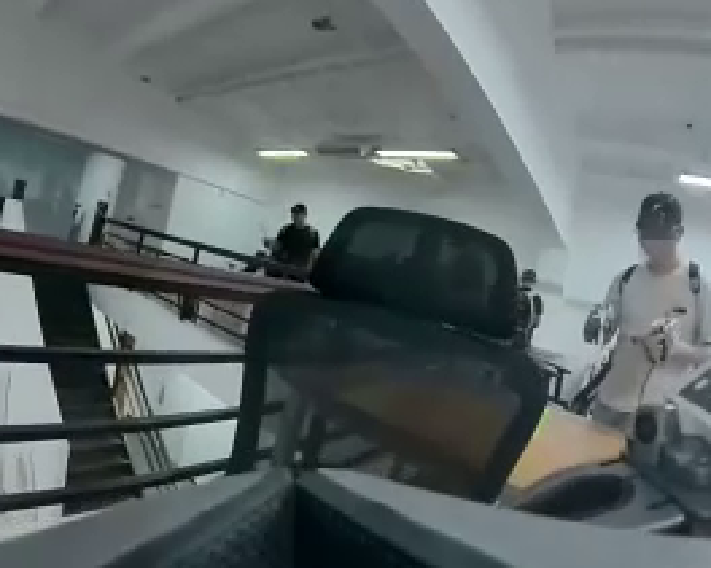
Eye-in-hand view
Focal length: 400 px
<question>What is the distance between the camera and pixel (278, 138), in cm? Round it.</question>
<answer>703 centimetres</answer>
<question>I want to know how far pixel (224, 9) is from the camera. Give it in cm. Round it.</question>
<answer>386 centimetres</answer>
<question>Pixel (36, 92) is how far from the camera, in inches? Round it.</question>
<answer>170 inches</answer>
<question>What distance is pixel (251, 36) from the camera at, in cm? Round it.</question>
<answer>432 centimetres</answer>
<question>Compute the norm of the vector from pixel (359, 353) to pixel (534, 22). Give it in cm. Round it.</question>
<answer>321 centimetres</answer>
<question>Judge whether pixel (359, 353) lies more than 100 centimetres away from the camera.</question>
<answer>no</answer>
